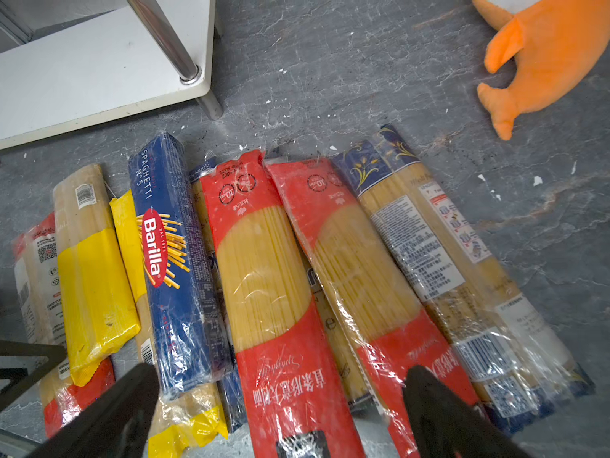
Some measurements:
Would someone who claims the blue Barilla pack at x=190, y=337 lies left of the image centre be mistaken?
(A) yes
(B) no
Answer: B
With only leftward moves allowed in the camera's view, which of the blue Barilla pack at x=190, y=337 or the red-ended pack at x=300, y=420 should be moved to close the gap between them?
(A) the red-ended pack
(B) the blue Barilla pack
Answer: A
